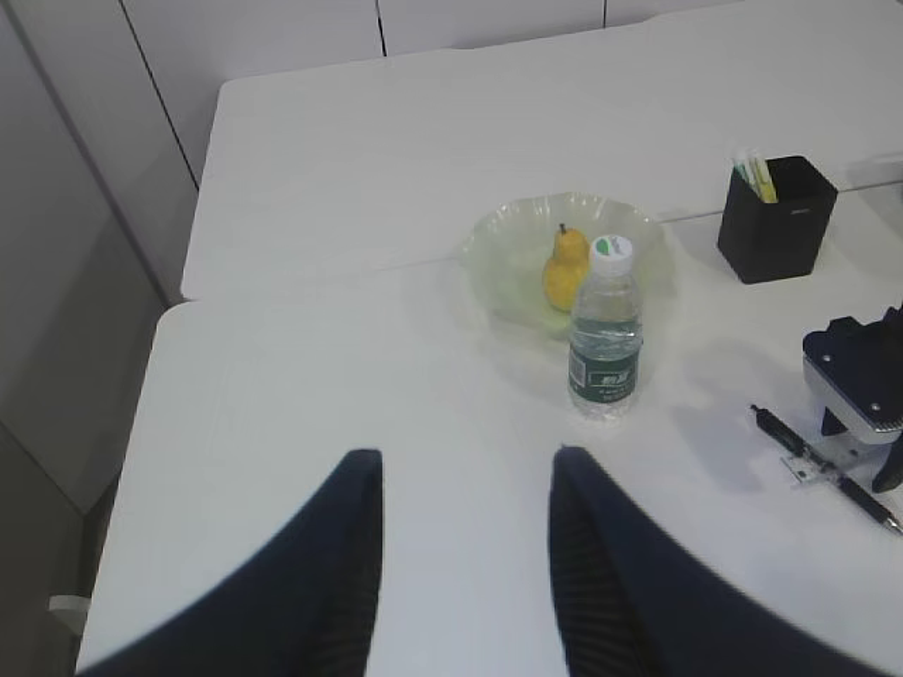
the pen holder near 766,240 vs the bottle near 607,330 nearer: the bottle
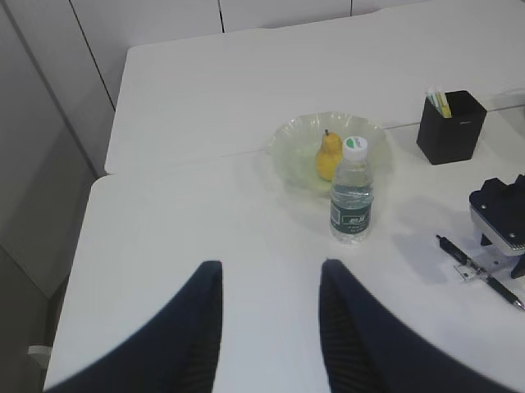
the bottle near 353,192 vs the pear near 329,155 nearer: the bottle
